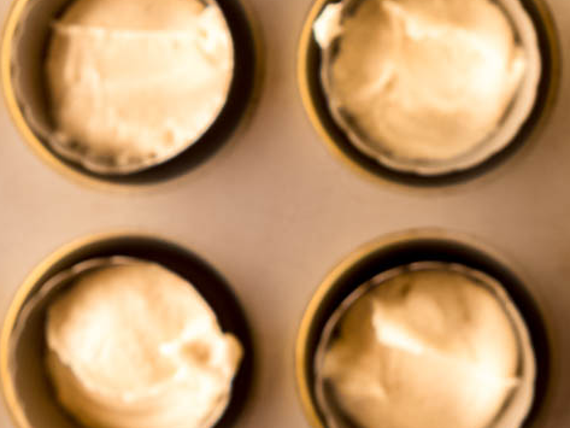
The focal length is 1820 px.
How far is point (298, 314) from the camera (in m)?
0.509
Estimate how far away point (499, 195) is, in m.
0.508
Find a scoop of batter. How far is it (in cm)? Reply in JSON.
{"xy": [421, 68], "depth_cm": 50.1}
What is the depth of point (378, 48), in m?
0.501
